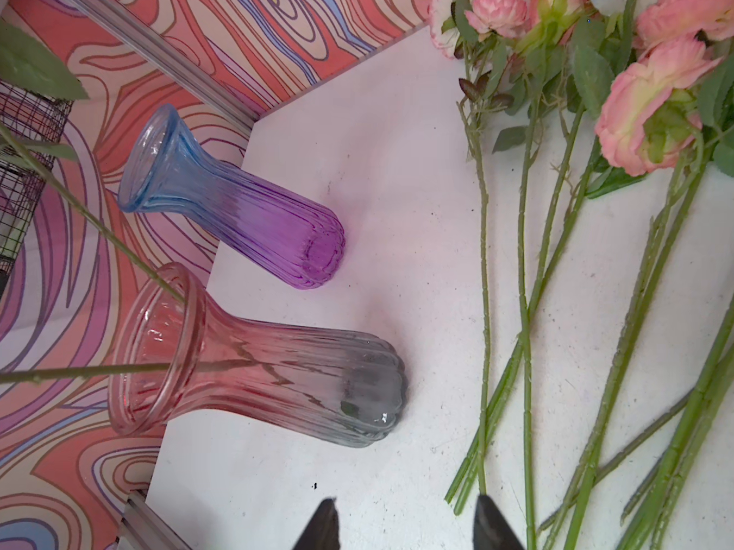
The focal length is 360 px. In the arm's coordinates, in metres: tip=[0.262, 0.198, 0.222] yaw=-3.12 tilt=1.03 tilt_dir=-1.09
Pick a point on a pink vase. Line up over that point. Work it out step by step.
Pink vase: pixel (312, 380)
Spot straight below the gripper: (574, 489)
Error right in the picture ≈ -0.151 m
Error up in the picture ≈ 0.072 m
Picture right, in the arm's axes = (cos(yaw), sin(yaw)) = (cos(-3.12), sin(-3.12)) = (-1.000, -0.022)
Picture up, in the arm's axes = (-sin(yaw), cos(yaw)) = (0.022, -1.000)
Move = error right * picture right + error up * picture up = -0.151 * (-1.000, -0.022) + 0.072 * (0.022, -1.000) = (0.153, -0.069) m
Target = tip + move = (0.262, 0.198) + (0.153, -0.069) = (0.415, 0.129) m
Distance to move = sqrt(0.153^2 + (-0.069)^2) = 0.168 m
Lined up before moving (within 0.02 m)? 0.168 >= 0.02, so no
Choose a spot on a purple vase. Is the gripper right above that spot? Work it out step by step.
Purple vase: pixel (276, 226)
Spot straight below the gripper: (574, 489)
Error right in the picture ≈ -0.238 m
Error up in the picture ≈ 0.244 m
Picture right, in the arm's axes = (cos(yaw), sin(yaw)) = (cos(-3.12), sin(-3.12)) = (-1.000, -0.022)
Picture up, in the arm's axes = (-sin(yaw), cos(yaw)) = (0.022, -1.000)
Move = error right * picture right + error up * picture up = -0.238 * (-1.000, -0.022) + 0.244 * (0.022, -1.000) = (0.243, -0.239) m
Target = tip + move = (0.262, 0.198) + (0.243, -0.239) = (0.505, -0.041) m
Distance to move = sqrt(0.243^2 + (-0.239)^2) = 0.341 m
Lined up (within 0.02 m)? 0.341 >= 0.02, so no
